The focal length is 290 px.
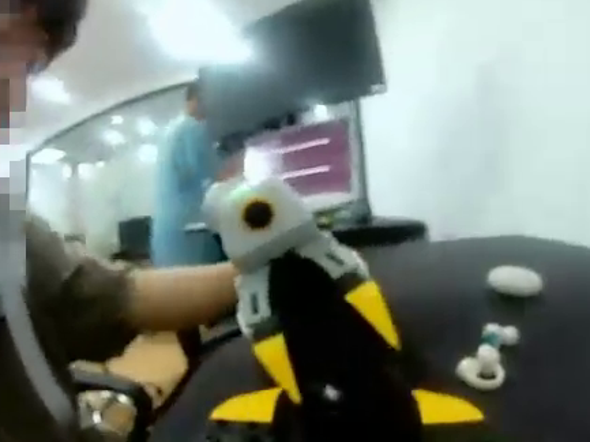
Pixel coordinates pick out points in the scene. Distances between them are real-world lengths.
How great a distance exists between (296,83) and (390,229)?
861mm

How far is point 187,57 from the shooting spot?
2651 mm

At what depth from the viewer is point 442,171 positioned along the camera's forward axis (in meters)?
1.105

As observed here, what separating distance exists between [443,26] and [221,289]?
3.972 feet

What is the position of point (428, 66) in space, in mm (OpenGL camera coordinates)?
(552, 721, -1063)

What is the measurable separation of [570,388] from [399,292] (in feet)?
0.754

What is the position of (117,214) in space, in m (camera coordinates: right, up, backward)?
(-2.030, 0.138, -2.845)

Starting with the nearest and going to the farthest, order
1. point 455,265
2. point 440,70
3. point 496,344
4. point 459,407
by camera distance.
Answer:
point 459,407 → point 496,344 → point 455,265 → point 440,70

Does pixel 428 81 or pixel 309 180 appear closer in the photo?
pixel 309 180

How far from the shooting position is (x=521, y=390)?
0.096m

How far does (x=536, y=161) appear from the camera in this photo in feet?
1.782

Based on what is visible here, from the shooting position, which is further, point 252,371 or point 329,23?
point 329,23

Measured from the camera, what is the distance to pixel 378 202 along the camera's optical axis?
2.173 meters

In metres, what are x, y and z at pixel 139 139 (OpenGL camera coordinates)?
(-1.755, 0.937, -2.808)

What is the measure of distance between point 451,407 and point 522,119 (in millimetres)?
824

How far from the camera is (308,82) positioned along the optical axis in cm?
71.8

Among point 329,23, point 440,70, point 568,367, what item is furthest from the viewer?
point 440,70

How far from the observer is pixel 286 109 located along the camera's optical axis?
0.775 metres

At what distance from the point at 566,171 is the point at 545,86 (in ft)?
0.730

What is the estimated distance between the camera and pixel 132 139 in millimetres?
2811

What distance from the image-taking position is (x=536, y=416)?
74mm

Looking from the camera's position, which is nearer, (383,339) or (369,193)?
(383,339)

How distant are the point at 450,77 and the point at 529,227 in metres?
0.664
